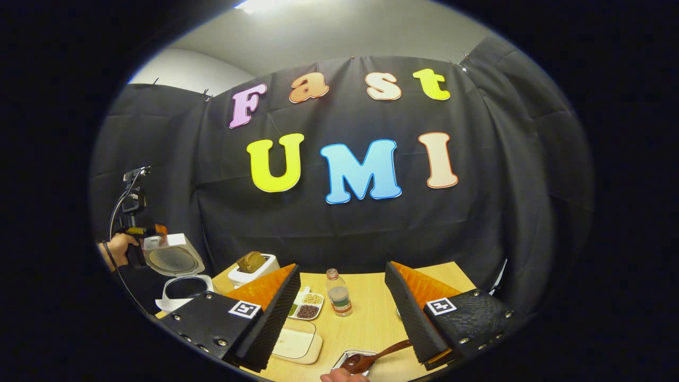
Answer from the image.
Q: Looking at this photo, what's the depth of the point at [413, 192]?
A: 70.8 cm
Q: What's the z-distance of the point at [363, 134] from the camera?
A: 74.2 cm
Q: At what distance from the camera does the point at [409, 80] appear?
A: 69.9 cm
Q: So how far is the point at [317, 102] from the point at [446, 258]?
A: 111.8 cm
